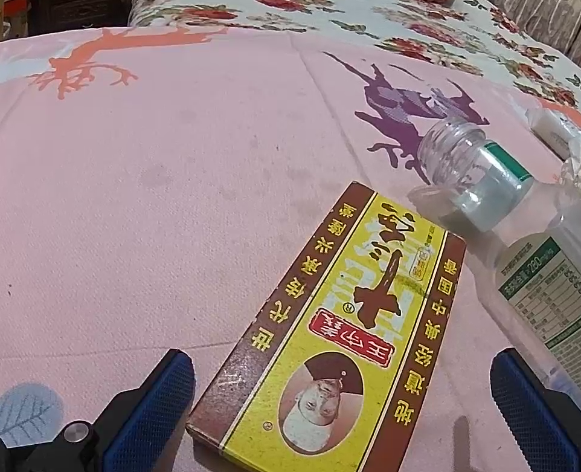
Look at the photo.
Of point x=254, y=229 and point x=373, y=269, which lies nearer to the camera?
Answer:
Point x=373, y=269
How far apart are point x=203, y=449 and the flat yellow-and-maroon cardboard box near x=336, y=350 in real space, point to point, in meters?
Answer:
Approximately 0.056 m
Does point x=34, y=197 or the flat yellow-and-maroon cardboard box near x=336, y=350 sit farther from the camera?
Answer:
Point x=34, y=197
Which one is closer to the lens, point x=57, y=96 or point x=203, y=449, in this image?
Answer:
Point x=203, y=449
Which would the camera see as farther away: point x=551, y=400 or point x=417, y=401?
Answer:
Point x=417, y=401
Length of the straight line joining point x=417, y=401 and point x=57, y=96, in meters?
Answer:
Approximately 0.298 m
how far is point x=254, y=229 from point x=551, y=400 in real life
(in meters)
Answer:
Approximately 0.137 m
